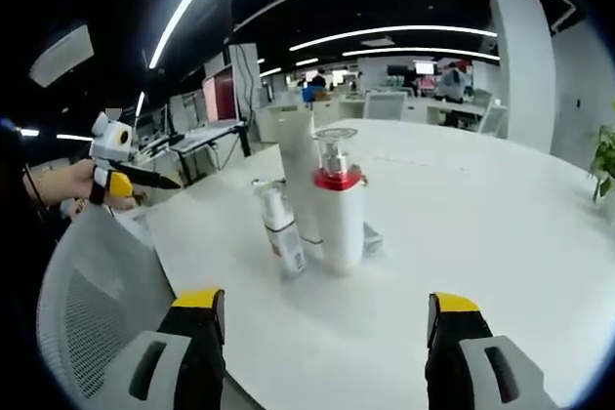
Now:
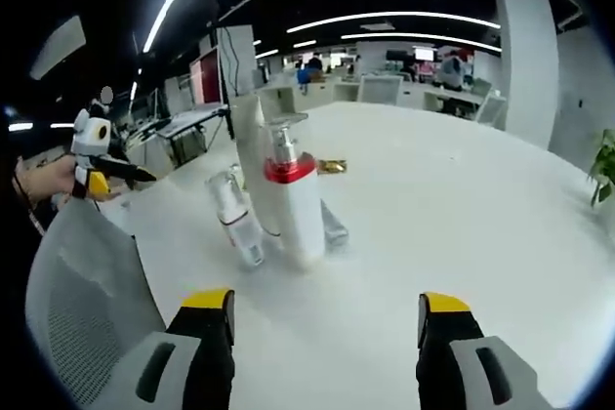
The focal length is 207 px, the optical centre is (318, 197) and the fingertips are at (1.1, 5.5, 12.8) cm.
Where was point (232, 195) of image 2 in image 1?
[281, 204]
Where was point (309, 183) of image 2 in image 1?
[356, 192]
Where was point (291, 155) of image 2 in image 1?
[342, 166]
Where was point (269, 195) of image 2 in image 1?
[317, 204]
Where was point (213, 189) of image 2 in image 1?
[262, 198]
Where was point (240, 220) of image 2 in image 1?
[288, 227]
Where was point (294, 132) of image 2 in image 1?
[344, 145]
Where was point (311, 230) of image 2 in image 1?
[354, 237]
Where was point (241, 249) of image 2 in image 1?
[286, 256]
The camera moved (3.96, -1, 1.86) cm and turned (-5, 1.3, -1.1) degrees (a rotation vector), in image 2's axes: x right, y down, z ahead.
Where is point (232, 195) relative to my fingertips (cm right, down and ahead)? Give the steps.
In image 1: (281, 204)
Lens distortion: too large to triangulate
Depth by eye ≈ 18.3 cm
Right of the camera ≈ -8.1 cm
Down from the camera ≈ -0.2 cm
From the fingertips = (right, down, depth) - fingertips = (-8.1, -0.2, 18.3) - (1.1, 5.5, 12.8) = (-9.2, -5.7, 5.5) cm
If I closed now, would that point be between the fingertips? no
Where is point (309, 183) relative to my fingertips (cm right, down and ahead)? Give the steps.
In image 1: (356, 192)
Lens distortion: small
Without the rotation = (356, 192) rotated by (5, -1.3, 1.1) degrees = (352, 175)
Disparity in x = 352 - 309 = 43 px
Pixels from centre = 352 - 318 = 34 px
Depth = (focal length · move right - pixels from centre · move ahead) / disparity = (207 · 3.96 - 34 · 1.86) / 43 = (819.72 - 63.24) / 43 = 756.48 / 43 = 17.6 cm
Right of the camera = (x - centre x) · depth / focal length = (309 - 318) · 17.6 / 207 = -0.8 cm
Down from the camera = (y - centre y) · depth / focal length = (183 - 197) · 17.6 / 207 = -1.2 cm
From the fingertips = (right, down, depth) - fingertips = (-0.8, -1.2, 17.6) - (1.1, 5.5, 12.8) = (-1.9, -6.7, 4.8) cm
If I closed now, would that point be between the fingertips? no
